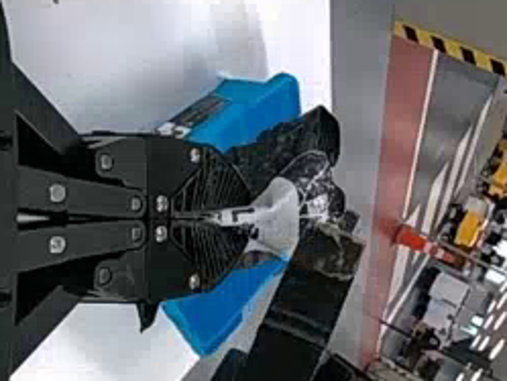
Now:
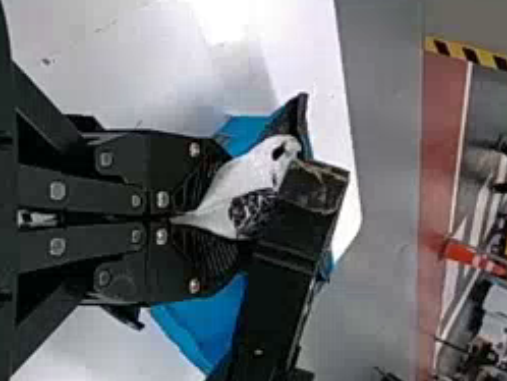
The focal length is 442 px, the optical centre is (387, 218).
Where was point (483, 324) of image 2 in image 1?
[428, 310]
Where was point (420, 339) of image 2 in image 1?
[366, 321]
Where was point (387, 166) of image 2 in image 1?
[349, 147]
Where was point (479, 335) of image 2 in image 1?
[423, 320]
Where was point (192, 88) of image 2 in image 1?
[191, 47]
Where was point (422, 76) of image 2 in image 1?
[389, 60]
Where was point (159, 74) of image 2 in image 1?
[162, 29]
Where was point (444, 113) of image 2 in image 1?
[408, 99]
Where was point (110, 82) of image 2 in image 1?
[114, 32]
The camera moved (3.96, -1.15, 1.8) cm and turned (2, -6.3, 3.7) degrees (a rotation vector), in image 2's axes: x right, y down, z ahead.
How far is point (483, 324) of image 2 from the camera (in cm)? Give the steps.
Match in image 1: (428, 310)
Lens distortion: small
With the camera's turn undone = (428, 310) rotated by (-2, 6.3, -3.7) degrees = (485, 323)
Parallax in x = 485 - 483 = 2 px, too small to triangulate
Depth by eye ≈ 893.3 cm
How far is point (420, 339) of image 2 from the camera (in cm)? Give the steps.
Match in image 1: (366, 321)
Lens distortion: small
With the camera's turn undone = (366, 321) rotated by (-2, 6.3, -3.7) degrees = (422, 337)
Parallax in x = 422 - 420 = 2 px, too small to triangulate
Depth by eye ≈ 624.3 cm
